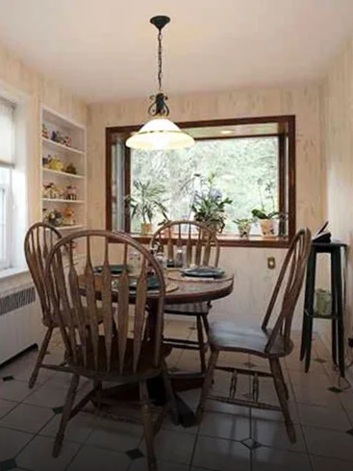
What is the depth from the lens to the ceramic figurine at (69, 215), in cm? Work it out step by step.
Edge pixels: (68, 205), (68, 225)
True size across the view ≈ 21.2 cm
Apparent size = 225 - 205 = 20 px
Focal length ≈ 400 px
Depth = focal length × true size / apparent size = 400 × 21.2 / 20 = 424.0 cm
